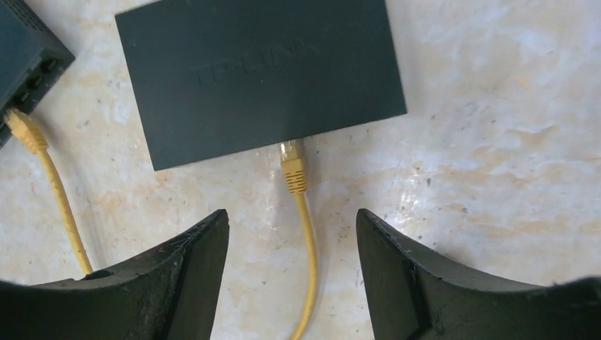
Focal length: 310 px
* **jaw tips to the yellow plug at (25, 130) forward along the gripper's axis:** 3 inches
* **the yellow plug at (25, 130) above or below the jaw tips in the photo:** above
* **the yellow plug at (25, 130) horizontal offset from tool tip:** 7 inches left
